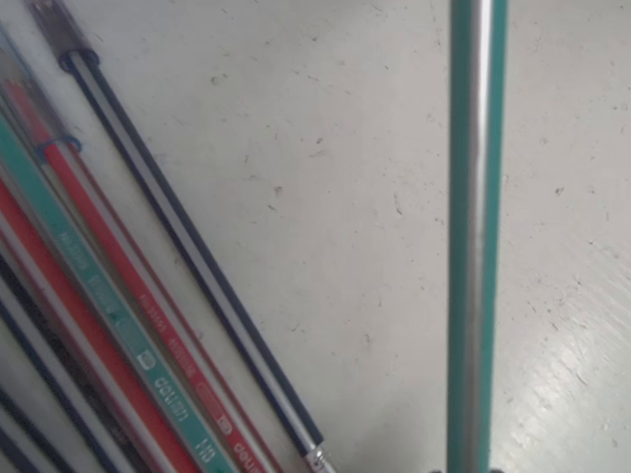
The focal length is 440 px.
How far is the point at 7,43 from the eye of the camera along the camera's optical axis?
0.552ft

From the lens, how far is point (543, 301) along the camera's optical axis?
138mm

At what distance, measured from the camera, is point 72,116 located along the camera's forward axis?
0.537 feet

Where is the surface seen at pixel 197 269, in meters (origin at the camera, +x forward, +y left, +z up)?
(0.144, 0.032, -0.010)

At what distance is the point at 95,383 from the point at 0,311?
0.030 m

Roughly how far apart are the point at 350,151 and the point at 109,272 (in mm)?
79

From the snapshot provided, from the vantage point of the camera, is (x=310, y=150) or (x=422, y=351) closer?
(x=422, y=351)

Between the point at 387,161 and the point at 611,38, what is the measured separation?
0.127 metres

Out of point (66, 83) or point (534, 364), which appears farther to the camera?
point (66, 83)

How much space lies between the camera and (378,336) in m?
0.137

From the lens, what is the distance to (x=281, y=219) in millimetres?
150

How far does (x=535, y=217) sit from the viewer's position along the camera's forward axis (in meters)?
0.148

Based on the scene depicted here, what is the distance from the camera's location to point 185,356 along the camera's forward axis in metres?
0.135

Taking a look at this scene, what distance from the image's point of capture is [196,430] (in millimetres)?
129

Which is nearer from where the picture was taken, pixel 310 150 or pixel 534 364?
pixel 534 364

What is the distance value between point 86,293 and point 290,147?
7.0cm

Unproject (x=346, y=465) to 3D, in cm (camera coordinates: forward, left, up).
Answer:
(12.6, -1.0, -6.1)
